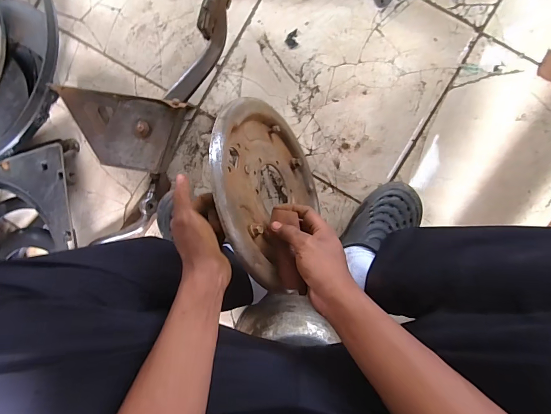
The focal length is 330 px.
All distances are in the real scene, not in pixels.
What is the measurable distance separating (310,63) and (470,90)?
30.5 centimetres

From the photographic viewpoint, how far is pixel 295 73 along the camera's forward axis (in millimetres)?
644

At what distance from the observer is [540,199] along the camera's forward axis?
68.9 cm

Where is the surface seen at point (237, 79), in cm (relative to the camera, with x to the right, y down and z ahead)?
(-7.7, -25.3, 63.9)

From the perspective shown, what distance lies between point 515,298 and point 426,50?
47.8cm

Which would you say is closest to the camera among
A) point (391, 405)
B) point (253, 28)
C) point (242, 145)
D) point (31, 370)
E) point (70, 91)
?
point (31, 370)

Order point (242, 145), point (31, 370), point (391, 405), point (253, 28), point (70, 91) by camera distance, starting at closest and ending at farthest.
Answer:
point (31, 370)
point (391, 405)
point (242, 145)
point (70, 91)
point (253, 28)

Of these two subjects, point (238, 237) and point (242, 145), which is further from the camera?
point (242, 145)

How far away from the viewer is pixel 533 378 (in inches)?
14.01

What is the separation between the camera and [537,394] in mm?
353

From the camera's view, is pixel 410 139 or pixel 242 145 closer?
pixel 242 145

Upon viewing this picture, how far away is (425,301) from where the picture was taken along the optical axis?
46.9 centimetres

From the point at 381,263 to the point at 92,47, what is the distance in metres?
0.670

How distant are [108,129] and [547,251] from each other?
64.8 cm

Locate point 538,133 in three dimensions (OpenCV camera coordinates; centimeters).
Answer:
(48.5, -14.0, 67.2)

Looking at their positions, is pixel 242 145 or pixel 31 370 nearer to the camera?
pixel 31 370

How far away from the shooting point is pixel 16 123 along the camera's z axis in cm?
52.4

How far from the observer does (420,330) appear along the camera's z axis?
1.507 feet

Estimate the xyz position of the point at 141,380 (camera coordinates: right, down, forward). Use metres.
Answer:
(-0.135, 0.172, 0.327)

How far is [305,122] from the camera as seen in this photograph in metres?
0.655

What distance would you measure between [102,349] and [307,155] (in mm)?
475

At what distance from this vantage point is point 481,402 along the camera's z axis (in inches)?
12.94

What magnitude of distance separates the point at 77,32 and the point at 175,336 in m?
0.622
